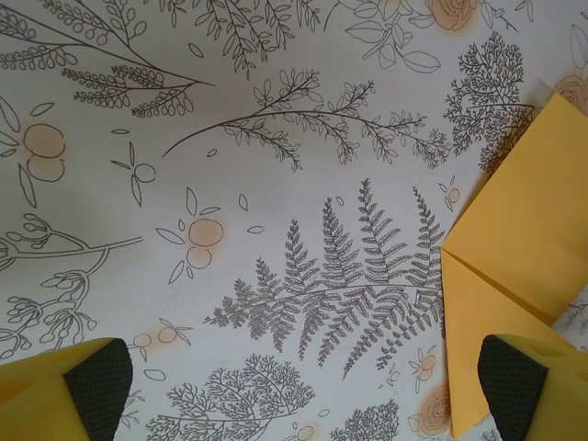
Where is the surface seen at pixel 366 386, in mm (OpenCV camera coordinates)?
(37, 89, 193)

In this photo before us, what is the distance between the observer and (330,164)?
0.491 ft

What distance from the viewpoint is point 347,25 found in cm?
13.7

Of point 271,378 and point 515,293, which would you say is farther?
point 515,293

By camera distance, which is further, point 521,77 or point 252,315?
point 521,77

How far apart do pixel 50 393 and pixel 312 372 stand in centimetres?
12.8

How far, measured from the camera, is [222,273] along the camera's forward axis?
5.60 inches

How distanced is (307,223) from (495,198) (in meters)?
0.114

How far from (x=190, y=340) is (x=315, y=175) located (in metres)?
0.084

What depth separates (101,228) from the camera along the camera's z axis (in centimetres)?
12.0

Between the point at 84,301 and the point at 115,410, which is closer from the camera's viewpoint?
the point at 115,410

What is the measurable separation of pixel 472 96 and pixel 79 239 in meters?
0.179

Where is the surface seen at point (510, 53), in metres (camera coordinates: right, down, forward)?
(0.105, -0.083, 0.175)

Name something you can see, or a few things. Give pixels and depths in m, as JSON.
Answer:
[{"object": "paper", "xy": [514, 258], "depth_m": 0.216}]

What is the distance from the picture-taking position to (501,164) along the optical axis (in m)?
0.190

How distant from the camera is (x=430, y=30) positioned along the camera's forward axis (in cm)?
15.3

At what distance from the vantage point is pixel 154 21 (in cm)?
11.1

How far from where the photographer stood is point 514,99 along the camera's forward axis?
18.4cm
